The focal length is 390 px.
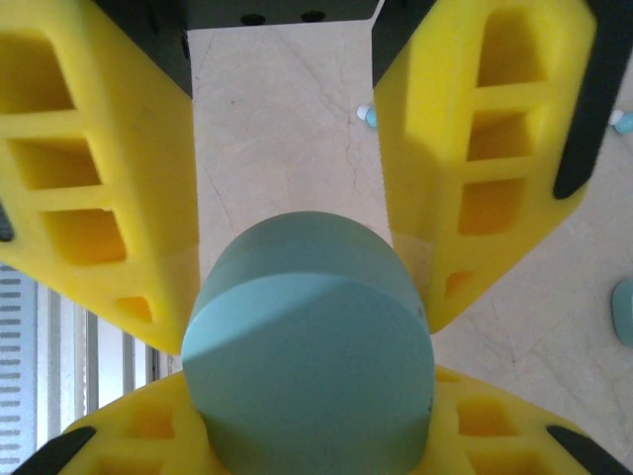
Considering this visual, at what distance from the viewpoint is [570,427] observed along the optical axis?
0.197 feet

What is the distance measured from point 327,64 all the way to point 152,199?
299mm

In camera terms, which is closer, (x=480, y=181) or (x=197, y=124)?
(x=480, y=181)

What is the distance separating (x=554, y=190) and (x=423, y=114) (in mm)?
24

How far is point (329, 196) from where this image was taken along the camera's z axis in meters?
0.320

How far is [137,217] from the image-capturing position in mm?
60

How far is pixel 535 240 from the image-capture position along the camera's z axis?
6.6 centimetres

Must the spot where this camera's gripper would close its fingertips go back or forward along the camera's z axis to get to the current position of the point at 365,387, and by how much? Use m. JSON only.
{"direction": "back", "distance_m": 0.034}

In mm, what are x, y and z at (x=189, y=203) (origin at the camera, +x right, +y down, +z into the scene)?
(-25, -7, 80)

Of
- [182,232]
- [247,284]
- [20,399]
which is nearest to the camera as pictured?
[247,284]

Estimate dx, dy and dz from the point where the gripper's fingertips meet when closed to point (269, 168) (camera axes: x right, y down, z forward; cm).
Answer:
(-3.6, -9.3, 22.8)

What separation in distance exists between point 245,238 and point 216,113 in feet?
0.940

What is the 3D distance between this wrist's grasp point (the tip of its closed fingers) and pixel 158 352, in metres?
0.262

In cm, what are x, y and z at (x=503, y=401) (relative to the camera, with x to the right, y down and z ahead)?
(3.4, 2.9, 6.8)

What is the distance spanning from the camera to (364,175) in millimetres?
320

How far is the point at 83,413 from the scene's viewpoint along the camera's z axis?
30.8 cm

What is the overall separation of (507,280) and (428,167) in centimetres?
29.2

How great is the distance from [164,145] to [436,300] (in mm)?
57

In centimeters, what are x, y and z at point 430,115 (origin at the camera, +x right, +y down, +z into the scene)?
(1.9, -1.9, 6.1)

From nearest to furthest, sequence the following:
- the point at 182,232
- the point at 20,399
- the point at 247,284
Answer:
the point at 247,284 < the point at 182,232 < the point at 20,399

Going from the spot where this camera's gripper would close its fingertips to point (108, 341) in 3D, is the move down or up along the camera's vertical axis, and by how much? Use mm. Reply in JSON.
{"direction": "down", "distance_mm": 48}

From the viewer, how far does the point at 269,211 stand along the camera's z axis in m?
0.320

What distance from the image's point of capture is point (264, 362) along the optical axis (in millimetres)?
57

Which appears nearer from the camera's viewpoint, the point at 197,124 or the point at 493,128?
the point at 493,128

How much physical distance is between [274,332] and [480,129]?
0.150ft

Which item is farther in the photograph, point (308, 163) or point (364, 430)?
point (308, 163)

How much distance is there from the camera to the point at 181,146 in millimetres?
78
